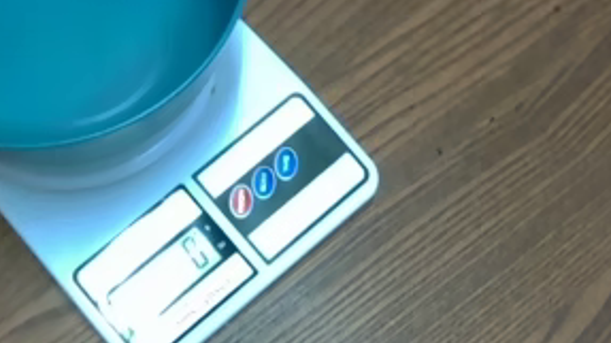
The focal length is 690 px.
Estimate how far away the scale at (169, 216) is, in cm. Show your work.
Actual size ~ 15.3 cm
Opposite edges: (46, 265), (289, 67)
Apparent size = sqrt((289 - 46)**2 + (265 - 67)**2) = 313 px
Depth = focal length * actual size / apparent size = 690 * 15.3 / 313 = 33.7 cm
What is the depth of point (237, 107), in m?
0.34
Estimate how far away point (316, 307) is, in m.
0.34
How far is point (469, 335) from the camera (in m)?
0.34
